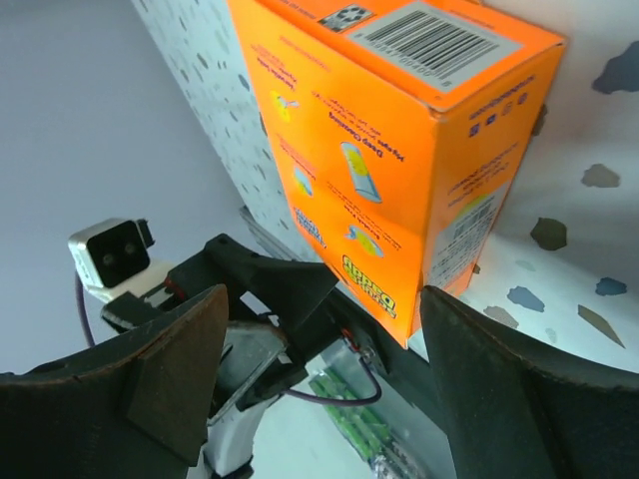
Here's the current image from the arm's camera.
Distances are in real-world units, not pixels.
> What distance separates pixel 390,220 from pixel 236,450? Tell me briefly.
Around 505 mm, point to point.
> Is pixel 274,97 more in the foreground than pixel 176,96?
yes
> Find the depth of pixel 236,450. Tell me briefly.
Pixel 236,450 sits about 519 mm away.
